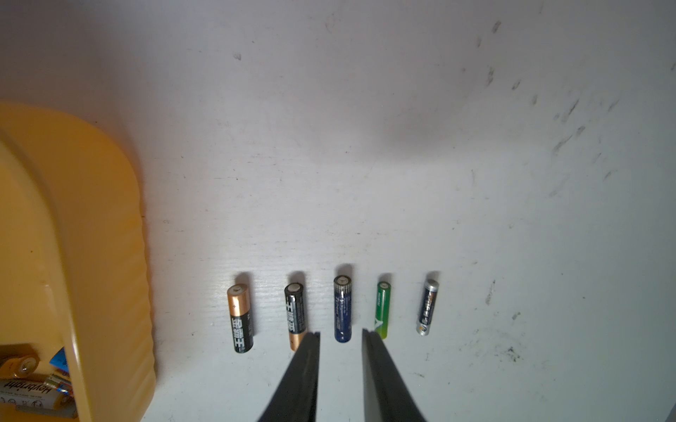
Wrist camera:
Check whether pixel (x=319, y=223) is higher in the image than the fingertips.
Yes
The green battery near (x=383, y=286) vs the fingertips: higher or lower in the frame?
Higher
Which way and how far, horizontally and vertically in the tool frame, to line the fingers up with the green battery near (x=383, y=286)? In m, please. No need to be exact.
Right: 0.03 m, then down: 0.04 m
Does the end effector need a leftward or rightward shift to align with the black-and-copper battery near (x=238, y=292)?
Left
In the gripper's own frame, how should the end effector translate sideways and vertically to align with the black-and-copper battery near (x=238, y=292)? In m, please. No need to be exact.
Left: 0.07 m, then down: 0.04 m
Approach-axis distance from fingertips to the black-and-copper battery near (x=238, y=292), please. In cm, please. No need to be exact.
6 cm
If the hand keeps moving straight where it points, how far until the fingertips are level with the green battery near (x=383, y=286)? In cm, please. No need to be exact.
7 cm
